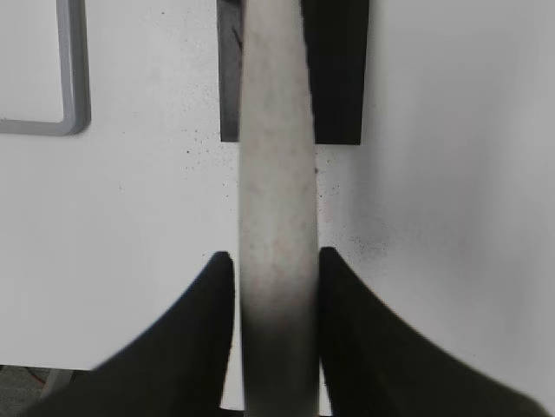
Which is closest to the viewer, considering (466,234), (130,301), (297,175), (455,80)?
(297,175)

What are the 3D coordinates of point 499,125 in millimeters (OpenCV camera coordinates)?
(119, -36, 233)

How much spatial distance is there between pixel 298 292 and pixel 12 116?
0.227 m

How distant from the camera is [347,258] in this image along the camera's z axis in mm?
258

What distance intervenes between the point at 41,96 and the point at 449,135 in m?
0.227

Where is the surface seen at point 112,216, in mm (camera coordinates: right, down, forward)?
(-102, 15, 260)

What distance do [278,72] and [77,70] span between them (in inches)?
7.37

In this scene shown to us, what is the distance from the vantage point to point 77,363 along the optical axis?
290 millimetres

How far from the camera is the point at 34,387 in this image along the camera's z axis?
1249 mm

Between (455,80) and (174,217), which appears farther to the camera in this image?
(174,217)

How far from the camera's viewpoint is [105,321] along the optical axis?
280 millimetres

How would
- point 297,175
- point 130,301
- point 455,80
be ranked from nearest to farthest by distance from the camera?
point 297,175 < point 455,80 < point 130,301

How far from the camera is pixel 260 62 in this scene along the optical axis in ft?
0.296

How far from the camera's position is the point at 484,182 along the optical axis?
0.792 ft

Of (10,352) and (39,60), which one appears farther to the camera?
(10,352)

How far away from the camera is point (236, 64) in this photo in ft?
0.753

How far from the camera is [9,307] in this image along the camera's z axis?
281 mm

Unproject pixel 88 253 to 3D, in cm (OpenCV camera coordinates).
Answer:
(-11.9, 3.8, 26.8)

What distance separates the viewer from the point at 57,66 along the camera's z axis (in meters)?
0.233

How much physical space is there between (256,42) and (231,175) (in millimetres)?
161

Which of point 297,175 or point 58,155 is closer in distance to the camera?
point 297,175

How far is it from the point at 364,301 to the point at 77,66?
8.44 inches

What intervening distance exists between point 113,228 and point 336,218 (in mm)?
136
